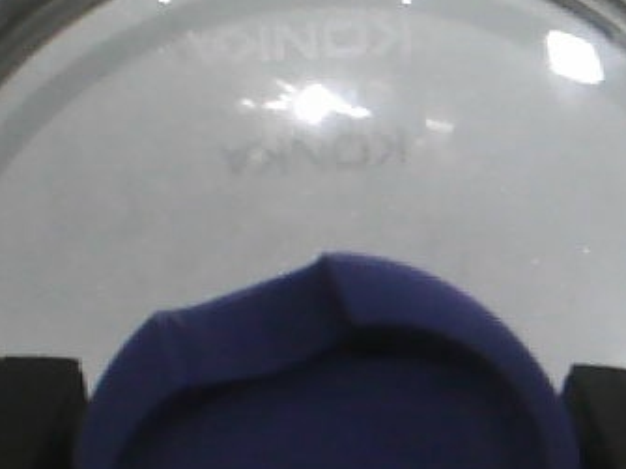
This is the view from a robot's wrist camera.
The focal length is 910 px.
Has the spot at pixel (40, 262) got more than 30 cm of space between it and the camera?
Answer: no
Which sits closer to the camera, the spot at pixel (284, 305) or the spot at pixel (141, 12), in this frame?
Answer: spot at pixel (284, 305)
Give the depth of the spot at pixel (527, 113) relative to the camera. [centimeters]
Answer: 16.9
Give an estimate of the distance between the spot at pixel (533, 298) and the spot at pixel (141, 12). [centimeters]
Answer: 9.1
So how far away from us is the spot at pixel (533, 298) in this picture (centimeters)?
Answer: 17.0
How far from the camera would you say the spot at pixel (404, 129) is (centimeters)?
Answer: 17.1
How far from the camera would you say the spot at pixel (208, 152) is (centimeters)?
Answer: 17.3
